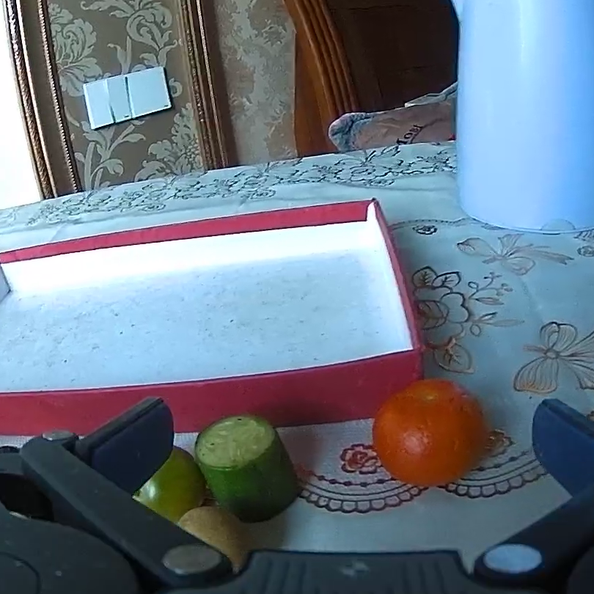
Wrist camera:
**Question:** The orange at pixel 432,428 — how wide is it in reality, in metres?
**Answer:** 0.042 metres

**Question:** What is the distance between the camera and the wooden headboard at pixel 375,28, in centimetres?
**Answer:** 132.8 centimetres

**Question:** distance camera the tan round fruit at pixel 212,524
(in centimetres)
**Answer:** 16.0 centimetres

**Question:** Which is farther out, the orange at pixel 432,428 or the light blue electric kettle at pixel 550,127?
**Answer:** The light blue electric kettle

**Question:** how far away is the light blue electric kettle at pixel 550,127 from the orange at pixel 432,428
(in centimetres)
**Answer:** 27.7 centimetres

